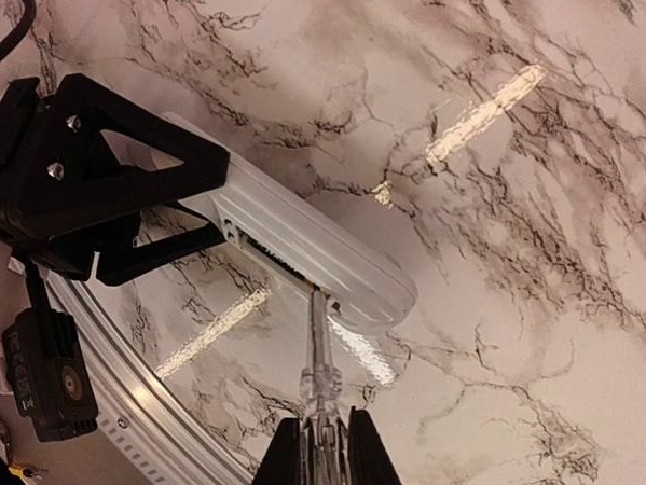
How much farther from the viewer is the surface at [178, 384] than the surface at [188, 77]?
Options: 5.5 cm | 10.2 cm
5.5 cm
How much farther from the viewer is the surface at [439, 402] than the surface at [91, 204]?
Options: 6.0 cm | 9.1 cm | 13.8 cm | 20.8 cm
9.1 cm
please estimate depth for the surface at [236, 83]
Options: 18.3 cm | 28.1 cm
18.3 cm
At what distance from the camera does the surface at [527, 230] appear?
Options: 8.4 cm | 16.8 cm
16.8 cm
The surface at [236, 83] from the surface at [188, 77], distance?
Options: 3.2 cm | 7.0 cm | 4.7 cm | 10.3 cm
3.2 cm
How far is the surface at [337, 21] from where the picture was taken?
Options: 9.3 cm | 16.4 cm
16.4 cm
